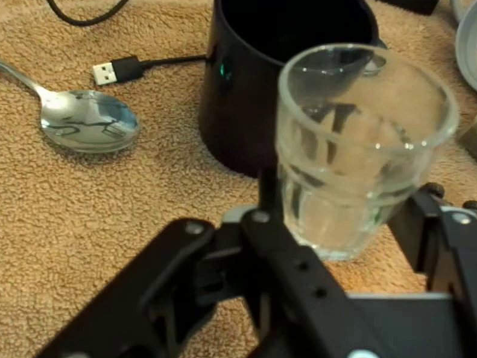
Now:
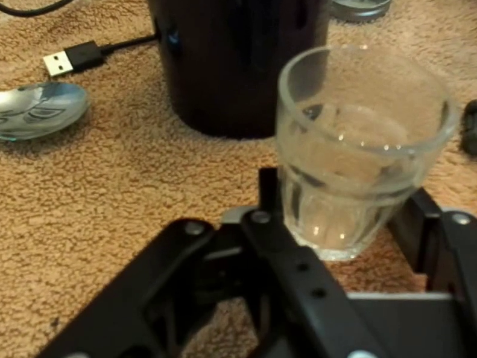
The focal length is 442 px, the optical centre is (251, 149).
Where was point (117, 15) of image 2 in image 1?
[154, 26]
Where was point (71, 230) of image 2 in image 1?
[121, 238]
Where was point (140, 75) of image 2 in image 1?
[174, 96]
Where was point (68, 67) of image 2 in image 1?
[113, 78]
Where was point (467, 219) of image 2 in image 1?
on the gripper
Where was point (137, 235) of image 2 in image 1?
hidden
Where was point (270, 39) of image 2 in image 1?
hidden
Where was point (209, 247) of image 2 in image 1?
on the gripper
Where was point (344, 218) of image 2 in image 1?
moved
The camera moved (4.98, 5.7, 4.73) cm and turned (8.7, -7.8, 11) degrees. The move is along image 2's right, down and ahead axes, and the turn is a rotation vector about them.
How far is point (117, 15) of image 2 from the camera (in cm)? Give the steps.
Match in image 1: (154, 26)
Lens distortion: small
With the camera's turn undone = (154, 26) rotated by (-8.7, 7.8, -11) degrees = (203, 111)
Disparity in y = 111 - 15 = 96 px
Pixels from centre = 111 - 149 = -38 px
Depth = (focal length * move down - pixels from centre * move ahead) / disparity = (442 * 5.7 - (-38) * 4.73) / 96 = (2519.4 - (-179.74)) / 96 = 2699.14 / 96 = 28.1 cm
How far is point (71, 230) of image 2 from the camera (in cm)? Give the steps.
Match in image 1: (121, 238)
Lens distortion: small
With the camera's turn undone = (121, 238) rotated by (-8.7, 7.8, -11) degrees = (205, 325)
Disparity in x = 205 - 71 = 134 px
Pixels from centre = 205 - 251 = -46 px
Depth = (focal length * move right - pixels from centre * move ahead) / disparity = (442 * 4.98 - (-46) * 4.73) / 134 = (2201.16 - (-217.58)) / 134 = 2418.74 / 134 = 18.1 cm
